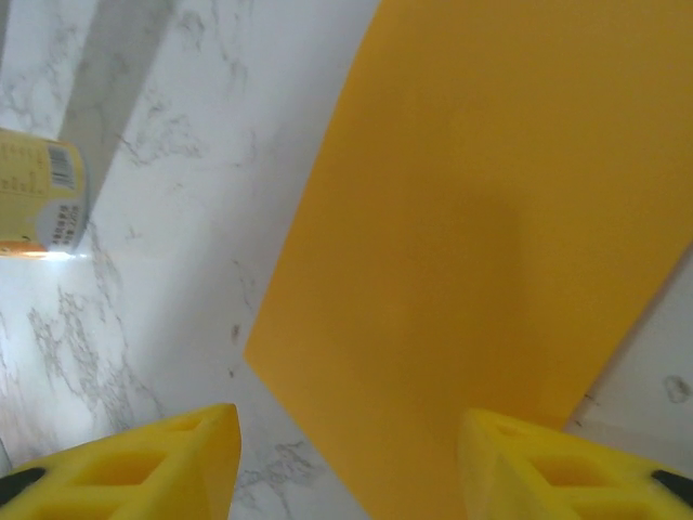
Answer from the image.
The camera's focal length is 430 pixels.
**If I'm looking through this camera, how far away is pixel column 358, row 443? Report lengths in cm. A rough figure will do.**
I'd say 13 centimeters.

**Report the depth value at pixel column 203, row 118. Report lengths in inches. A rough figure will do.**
I'd estimate 7 inches.

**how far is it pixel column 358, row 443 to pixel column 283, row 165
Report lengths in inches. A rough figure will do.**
approx 4 inches

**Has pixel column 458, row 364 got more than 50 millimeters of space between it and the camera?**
Yes.

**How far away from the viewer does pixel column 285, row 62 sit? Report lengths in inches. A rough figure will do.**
Approximately 6 inches.

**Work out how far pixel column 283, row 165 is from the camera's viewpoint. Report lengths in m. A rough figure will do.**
Approximately 0.15 meters.

